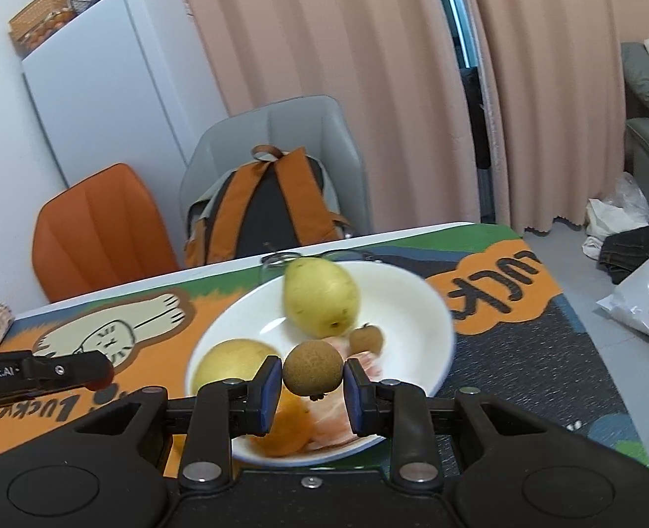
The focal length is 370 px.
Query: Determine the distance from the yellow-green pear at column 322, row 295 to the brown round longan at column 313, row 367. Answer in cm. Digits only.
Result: 15.3
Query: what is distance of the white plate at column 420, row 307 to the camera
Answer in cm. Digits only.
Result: 28.0
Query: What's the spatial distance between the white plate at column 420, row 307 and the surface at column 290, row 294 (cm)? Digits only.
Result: 10.5
